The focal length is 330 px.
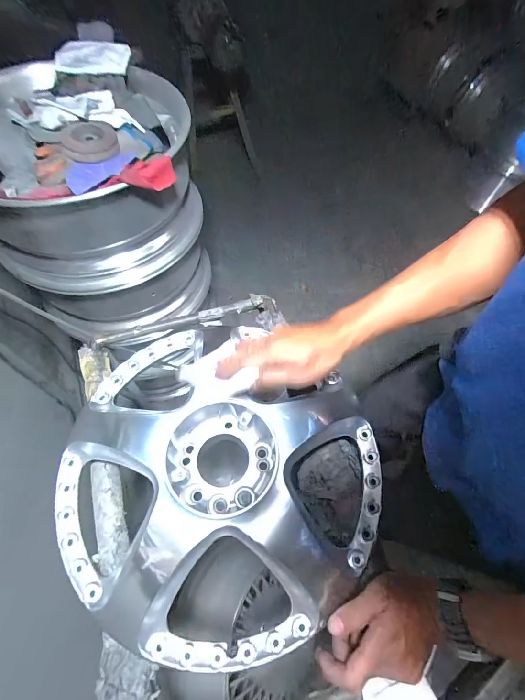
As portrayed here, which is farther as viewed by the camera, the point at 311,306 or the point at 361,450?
the point at 311,306

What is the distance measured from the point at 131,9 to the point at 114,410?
1266 mm

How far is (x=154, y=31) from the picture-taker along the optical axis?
107.0cm

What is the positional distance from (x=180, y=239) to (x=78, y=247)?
8.30 inches

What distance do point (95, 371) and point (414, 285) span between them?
18.55 inches

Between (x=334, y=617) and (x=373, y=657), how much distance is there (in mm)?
46

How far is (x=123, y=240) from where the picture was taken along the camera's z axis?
662 mm

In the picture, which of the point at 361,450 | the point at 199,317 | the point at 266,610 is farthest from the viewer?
the point at 266,610

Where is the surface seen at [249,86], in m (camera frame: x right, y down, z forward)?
(-0.049, -1.022, 1.291)

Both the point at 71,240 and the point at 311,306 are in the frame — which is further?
the point at 311,306

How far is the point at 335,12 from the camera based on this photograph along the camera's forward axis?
836 millimetres

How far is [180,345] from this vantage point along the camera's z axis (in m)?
0.540

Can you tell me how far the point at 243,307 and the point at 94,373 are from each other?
10.55 inches

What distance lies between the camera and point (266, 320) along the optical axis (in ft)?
1.947

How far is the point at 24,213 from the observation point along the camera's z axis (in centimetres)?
55.0

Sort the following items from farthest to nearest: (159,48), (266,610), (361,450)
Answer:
(159,48) → (266,610) → (361,450)

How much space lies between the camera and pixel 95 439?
0.823 m

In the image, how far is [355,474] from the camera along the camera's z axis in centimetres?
46.4

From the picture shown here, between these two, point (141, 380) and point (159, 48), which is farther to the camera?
point (159, 48)

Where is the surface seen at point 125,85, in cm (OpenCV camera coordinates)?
(-29.8, -57.4, 72.3)

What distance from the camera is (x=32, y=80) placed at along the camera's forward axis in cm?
68.1

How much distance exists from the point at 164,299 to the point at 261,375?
539 millimetres

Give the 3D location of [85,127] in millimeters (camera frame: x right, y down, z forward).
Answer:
(-316, -396, 594)
